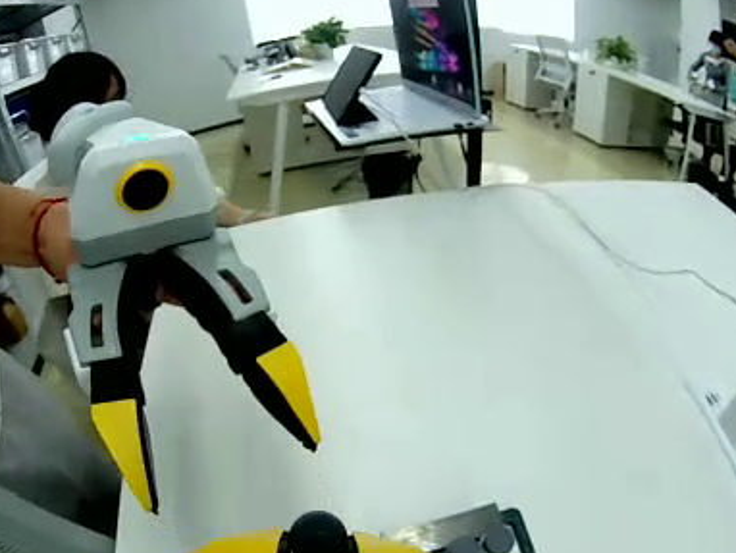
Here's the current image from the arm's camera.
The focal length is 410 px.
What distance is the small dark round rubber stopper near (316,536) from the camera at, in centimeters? Roughly 10.5 cm.
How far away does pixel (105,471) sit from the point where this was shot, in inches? Roughly 13.6 in.
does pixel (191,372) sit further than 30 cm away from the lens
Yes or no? Yes.
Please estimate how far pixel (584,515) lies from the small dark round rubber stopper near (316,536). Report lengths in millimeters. Roughly 259 mm.
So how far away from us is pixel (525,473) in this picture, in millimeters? Roughly 286 mm.
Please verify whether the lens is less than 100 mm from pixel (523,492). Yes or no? No.
